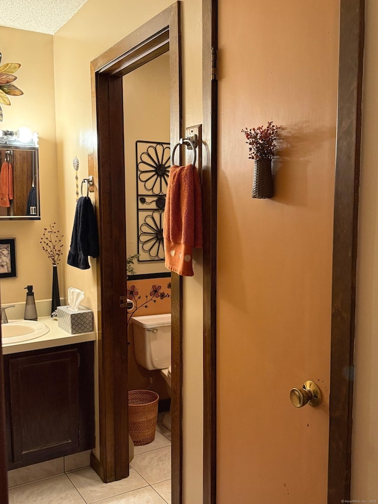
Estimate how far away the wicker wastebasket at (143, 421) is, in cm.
313.7
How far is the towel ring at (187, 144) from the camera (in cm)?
173.0
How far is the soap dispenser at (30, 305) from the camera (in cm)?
299.6
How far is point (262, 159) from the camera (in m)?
1.375
